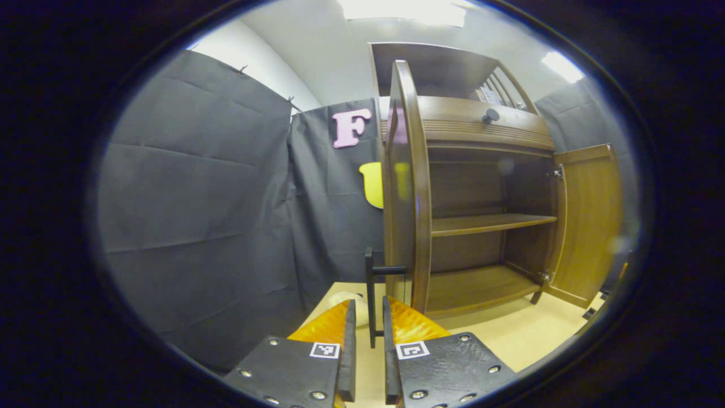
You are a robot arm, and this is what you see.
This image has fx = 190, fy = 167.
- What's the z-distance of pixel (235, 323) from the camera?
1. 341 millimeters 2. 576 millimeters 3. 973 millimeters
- 2
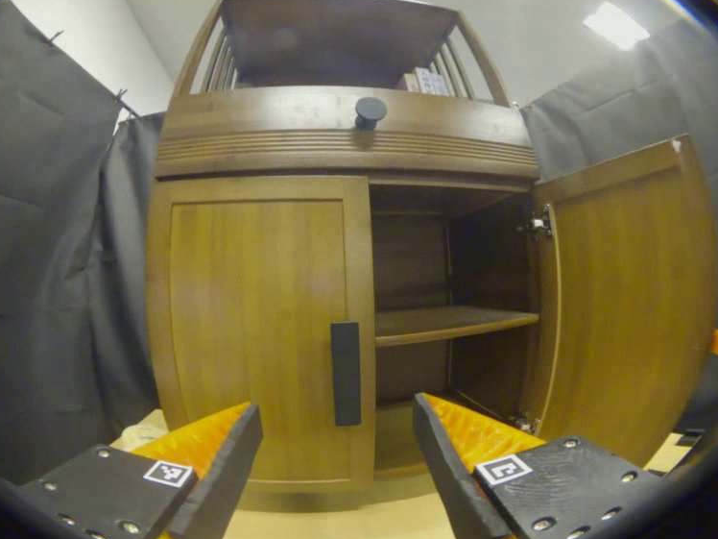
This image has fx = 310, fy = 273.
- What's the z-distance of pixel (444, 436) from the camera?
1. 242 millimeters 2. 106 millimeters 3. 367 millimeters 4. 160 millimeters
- 2
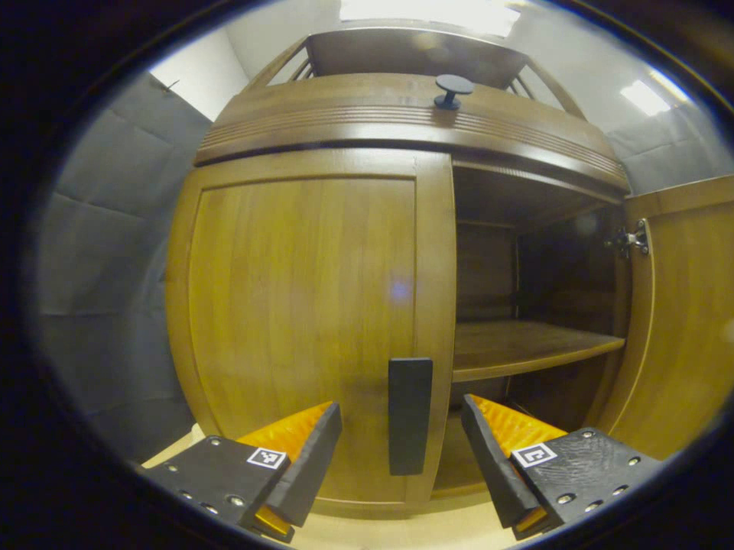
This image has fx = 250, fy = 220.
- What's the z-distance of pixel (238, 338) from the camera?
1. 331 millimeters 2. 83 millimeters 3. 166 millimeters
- 3
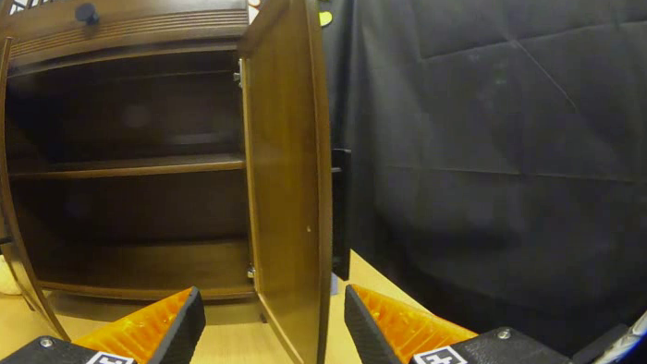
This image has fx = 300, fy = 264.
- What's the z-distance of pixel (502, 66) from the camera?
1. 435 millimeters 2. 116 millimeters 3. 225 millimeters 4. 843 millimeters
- 2
